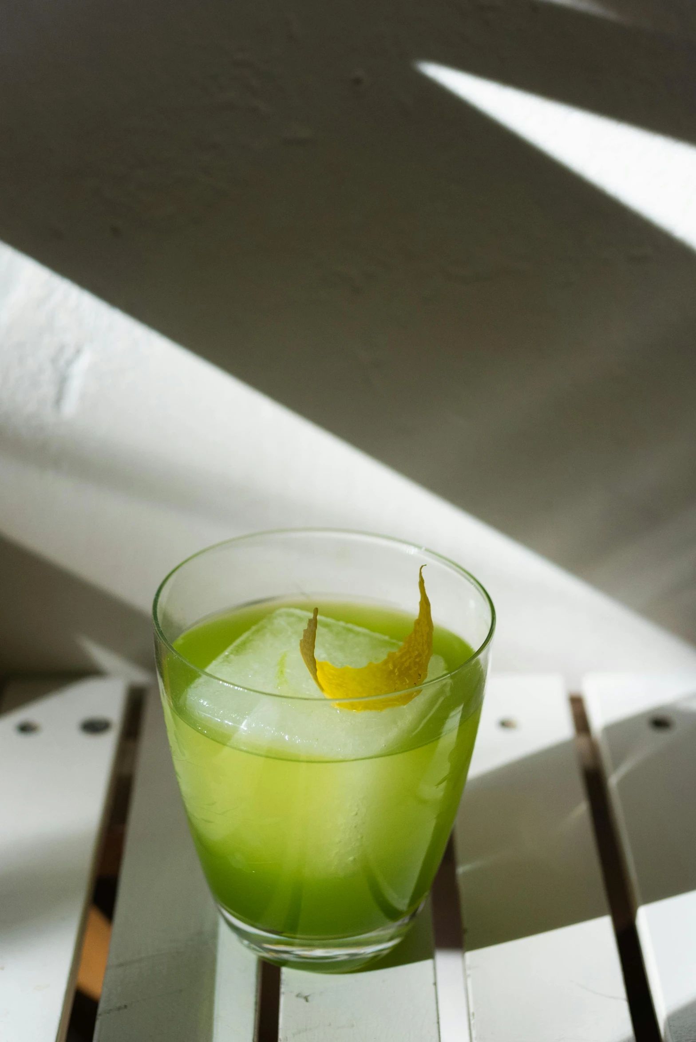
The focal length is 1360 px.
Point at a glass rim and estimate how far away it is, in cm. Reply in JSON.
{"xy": [327, 530], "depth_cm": 39.2}
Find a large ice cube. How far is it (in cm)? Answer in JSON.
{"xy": [301, 697], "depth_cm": 32.4}
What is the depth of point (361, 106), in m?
0.44
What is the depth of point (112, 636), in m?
0.51
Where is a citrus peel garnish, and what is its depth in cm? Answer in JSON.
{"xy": [375, 672], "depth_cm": 34.1}
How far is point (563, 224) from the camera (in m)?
0.46
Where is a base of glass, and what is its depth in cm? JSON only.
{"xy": [320, 946], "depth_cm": 36.3}
